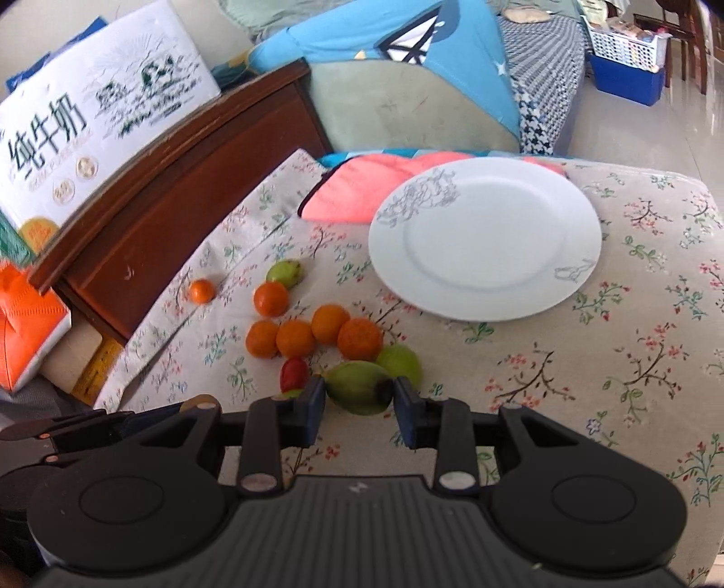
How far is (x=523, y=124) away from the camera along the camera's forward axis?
413 mm

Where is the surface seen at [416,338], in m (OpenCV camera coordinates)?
(0.041, 0.024, 0.236)

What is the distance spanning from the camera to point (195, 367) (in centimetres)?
30.4

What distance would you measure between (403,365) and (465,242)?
0.131 metres

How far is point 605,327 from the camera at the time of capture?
18.6 centimetres

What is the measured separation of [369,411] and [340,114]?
0.498m

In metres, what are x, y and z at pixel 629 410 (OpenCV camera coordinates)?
(0.164, 0.064, 0.146)

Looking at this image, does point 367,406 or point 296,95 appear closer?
point 367,406

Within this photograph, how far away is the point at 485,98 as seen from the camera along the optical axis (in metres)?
0.338

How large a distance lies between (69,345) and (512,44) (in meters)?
1.198

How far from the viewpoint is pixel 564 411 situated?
0.165 metres

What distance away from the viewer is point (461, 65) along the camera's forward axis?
1.039 ft

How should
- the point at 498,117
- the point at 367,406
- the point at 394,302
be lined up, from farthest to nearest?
the point at 498,117 → the point at 394,302 → the point at 367,406

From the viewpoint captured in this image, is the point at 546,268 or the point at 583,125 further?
the point at 583,125

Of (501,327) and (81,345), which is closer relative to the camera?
(501,327)

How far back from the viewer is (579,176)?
291 millimetres

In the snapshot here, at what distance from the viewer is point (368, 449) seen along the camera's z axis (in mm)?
197

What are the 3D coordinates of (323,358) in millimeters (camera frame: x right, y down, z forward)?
(-27, 41, 257)

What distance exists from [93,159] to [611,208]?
582 mm

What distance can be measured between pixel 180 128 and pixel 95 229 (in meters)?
0.158

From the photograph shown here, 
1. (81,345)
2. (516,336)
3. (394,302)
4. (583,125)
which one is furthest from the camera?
(583,125)

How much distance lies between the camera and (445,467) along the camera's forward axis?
62 mm

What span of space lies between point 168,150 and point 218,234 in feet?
0.422
